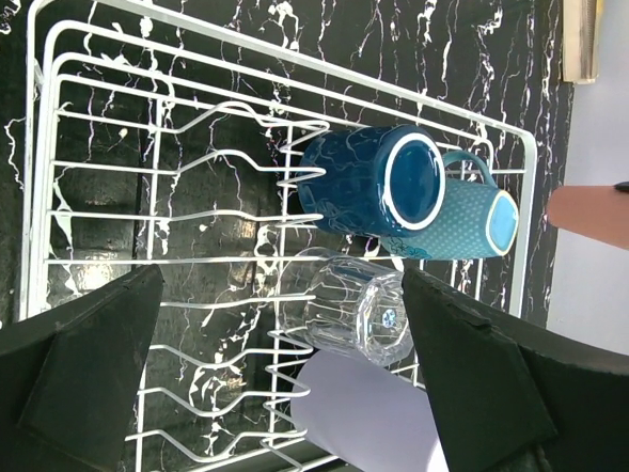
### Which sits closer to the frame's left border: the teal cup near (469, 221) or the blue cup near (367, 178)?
the blue cup

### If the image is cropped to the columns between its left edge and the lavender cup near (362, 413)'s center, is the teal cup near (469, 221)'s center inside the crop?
no

